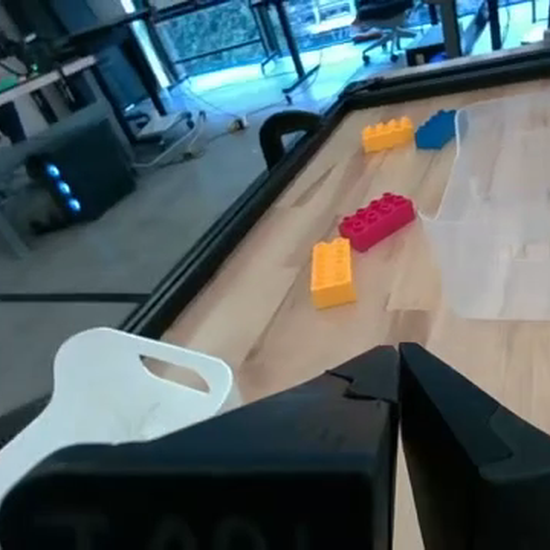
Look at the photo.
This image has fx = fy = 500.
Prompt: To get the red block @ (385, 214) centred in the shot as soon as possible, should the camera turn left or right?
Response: right

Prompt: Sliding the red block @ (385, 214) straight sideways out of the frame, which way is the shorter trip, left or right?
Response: right

